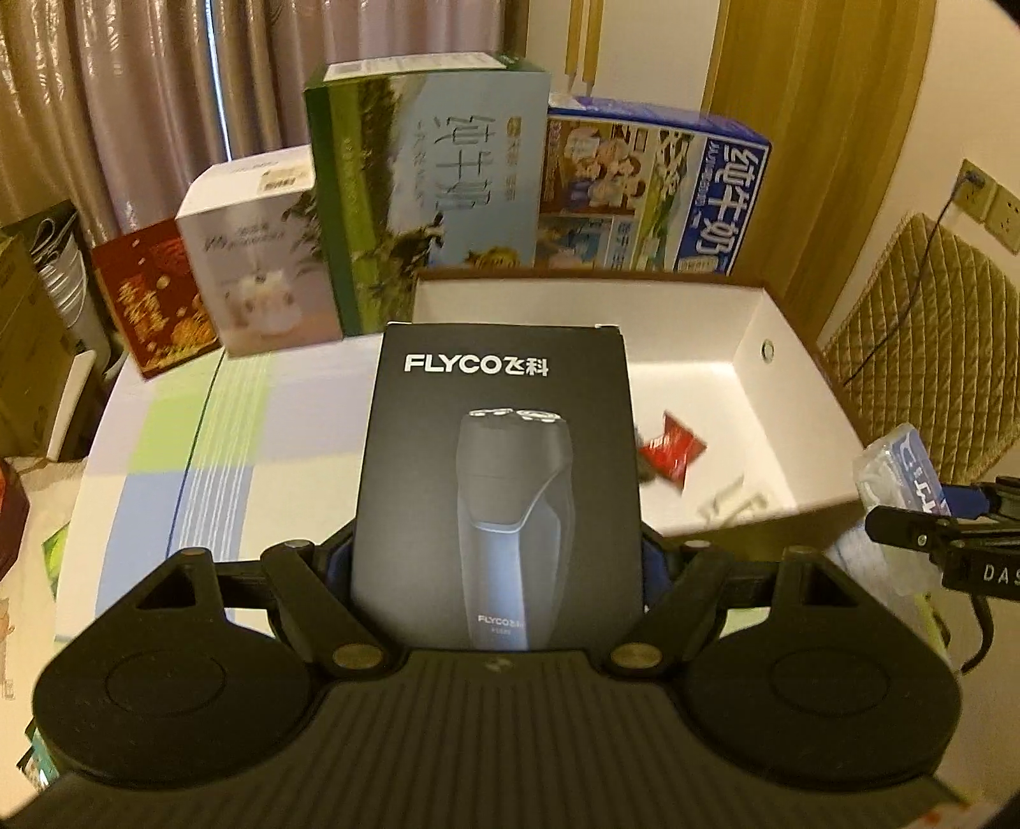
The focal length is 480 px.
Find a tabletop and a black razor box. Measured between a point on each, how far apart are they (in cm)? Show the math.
Tabletop: at (191, 446), depth ~ 38.8 cm
Black razor box: at (500, 484), depth ~ 12.1 cm
Gap in the image plane ~ 29.5 cm
Depth gap = 38.8 - 12.1 = 26.7 cm
Total distance = sqrt(gap in the image plane**2 + depth gap**2) = sqrt(29.5**2 + 26.7**2) = 39.8 cm
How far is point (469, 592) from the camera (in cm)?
10.8
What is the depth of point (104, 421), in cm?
39.2
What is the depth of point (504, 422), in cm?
13.0
